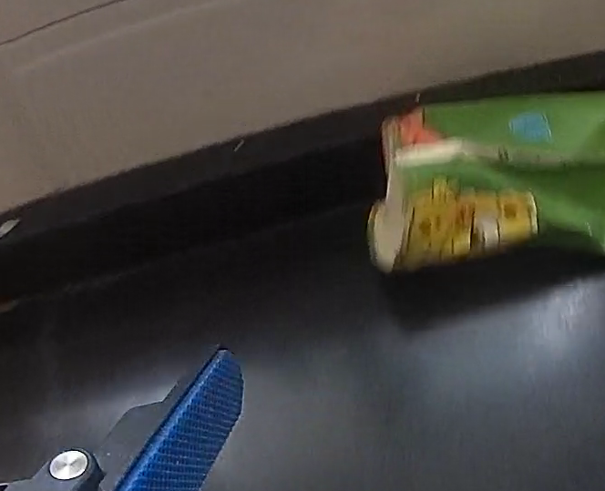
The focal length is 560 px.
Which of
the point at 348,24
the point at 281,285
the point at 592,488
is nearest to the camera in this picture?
the point at 592,488

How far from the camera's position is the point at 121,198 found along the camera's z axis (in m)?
0.224

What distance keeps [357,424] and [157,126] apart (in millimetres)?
133

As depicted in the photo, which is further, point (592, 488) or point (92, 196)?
point (92, 196)

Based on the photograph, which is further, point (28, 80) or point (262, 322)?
point (262, 322)

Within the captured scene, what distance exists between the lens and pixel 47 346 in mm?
235

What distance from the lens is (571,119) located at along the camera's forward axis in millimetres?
173

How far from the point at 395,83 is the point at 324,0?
0.157ft

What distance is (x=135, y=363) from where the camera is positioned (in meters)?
0.222

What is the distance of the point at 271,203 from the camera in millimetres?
232

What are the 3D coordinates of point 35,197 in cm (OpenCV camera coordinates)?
(-11.9, -1.8, 22.6)

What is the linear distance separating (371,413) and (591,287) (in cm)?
9.6

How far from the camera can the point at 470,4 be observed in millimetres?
189

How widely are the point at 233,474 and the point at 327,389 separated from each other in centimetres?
4.7

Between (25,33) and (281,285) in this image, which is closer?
(25,33)

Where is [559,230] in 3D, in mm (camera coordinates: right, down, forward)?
(90, -5, 182)

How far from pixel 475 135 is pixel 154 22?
11.7 centimetres

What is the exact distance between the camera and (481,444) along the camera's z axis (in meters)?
0.177

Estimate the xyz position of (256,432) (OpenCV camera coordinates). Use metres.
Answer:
(-0.019, 0.067, 0.197)

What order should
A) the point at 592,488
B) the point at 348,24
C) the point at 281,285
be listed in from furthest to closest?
the point at 281,285
the point at 348,24
the point at 592,488

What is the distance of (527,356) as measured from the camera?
0.188 metres

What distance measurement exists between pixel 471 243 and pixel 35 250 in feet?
0.617

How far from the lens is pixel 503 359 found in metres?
0.190
